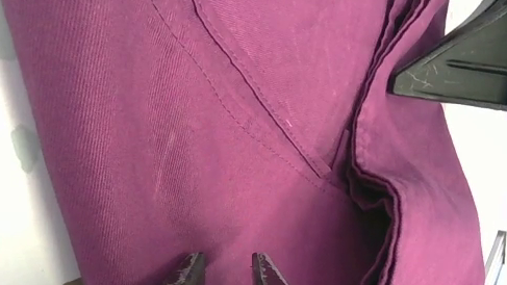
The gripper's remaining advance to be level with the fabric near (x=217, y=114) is 3.6 cm.
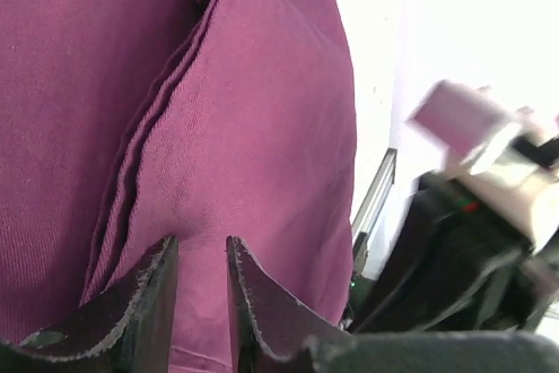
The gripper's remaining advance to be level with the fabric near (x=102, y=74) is 4.2 cm.
